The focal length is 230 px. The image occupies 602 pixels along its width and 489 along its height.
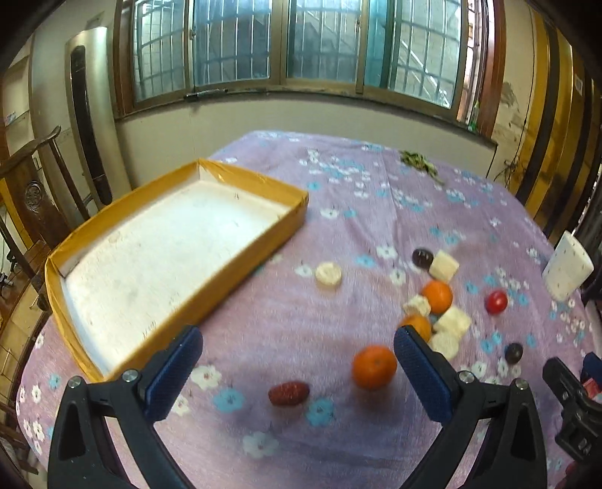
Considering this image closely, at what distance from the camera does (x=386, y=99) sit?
1.006 m

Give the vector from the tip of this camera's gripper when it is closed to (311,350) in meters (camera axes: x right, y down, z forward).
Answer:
(0.012, 0.042, 0.052)

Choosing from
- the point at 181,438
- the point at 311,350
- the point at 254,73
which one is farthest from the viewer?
the point at 254,73

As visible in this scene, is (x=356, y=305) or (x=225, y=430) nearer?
(x=225, y=430)

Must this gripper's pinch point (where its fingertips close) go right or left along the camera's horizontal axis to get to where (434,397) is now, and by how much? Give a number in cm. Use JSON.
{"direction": "right", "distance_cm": 5.1}

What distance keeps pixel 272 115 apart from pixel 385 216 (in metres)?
1.139

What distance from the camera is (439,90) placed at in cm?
92.8

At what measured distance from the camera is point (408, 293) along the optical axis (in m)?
0.223

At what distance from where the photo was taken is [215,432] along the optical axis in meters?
0.127

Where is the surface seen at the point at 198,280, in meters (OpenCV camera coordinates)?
(-0.103, 0.022, 0.227)

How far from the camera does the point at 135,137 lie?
129.2 centimetres

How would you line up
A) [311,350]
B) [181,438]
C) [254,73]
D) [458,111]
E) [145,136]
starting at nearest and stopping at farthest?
[181,438], [311,350], [458,111], [254,73], [145,136]

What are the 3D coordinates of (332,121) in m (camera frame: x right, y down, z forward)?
(0.191, -0.755, 1.099)

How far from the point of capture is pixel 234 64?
110.0 centimetres

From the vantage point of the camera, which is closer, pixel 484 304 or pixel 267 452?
pixel 267 452

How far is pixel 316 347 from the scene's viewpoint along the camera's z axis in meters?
0.186

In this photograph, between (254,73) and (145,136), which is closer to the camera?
(254,73)

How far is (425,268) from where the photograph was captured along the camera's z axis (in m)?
0.246

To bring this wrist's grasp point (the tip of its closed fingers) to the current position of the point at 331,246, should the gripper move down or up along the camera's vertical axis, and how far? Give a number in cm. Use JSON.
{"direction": "up", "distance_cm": 5.1}

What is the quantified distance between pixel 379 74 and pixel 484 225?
1.157 metres

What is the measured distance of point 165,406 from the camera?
0.208ft

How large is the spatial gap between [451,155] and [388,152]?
2.826 ft

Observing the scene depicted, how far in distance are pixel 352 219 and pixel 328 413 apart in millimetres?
244

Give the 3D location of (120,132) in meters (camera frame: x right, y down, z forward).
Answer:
(-1.450, -1.035, 1.260)

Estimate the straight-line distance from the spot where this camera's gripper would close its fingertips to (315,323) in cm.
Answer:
7.7

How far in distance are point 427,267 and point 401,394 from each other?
0.154 m

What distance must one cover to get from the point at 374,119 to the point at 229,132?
33.85 inches
